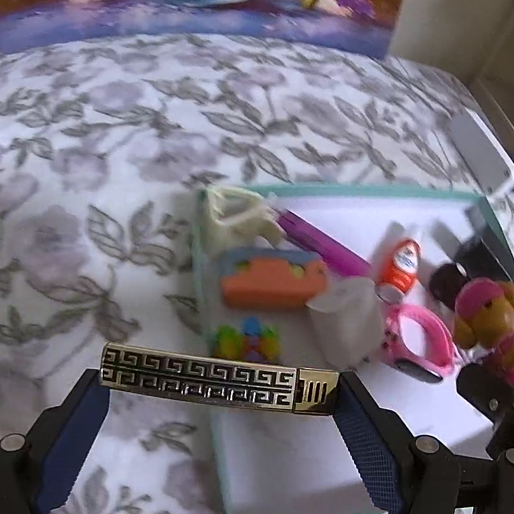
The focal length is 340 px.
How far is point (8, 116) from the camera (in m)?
0.30
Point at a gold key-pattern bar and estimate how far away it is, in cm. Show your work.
Position in the image: (219, 385)
Opposite edges: (214, 405), (220, 360)
Span in the image = √((220 − 214)² + (405 − 360)²) = 45 px
True span ≈ 1.4 cm
Depth = focal length × true span / span in the image = 340 × 1.4 / 45 = 10.6 cm
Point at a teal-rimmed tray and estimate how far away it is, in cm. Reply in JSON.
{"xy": [349, 192], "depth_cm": 25.1}
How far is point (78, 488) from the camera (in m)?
0.18
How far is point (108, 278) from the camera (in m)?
0.23
